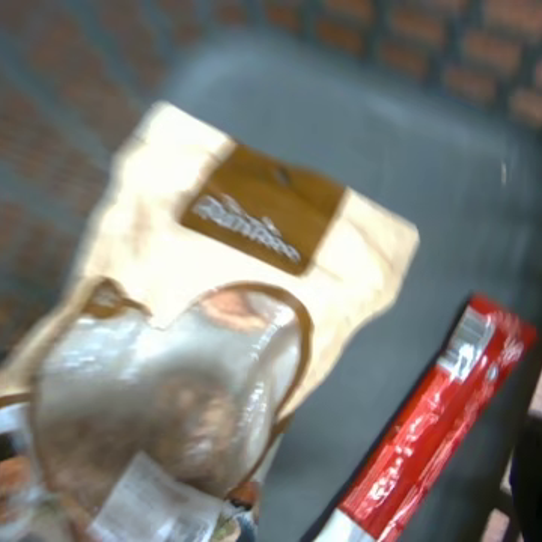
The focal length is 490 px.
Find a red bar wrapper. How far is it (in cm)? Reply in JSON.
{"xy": [490, 344], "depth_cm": 23.9}
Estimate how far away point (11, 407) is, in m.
0.226
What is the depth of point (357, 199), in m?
0.257
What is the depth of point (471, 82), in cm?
24.0
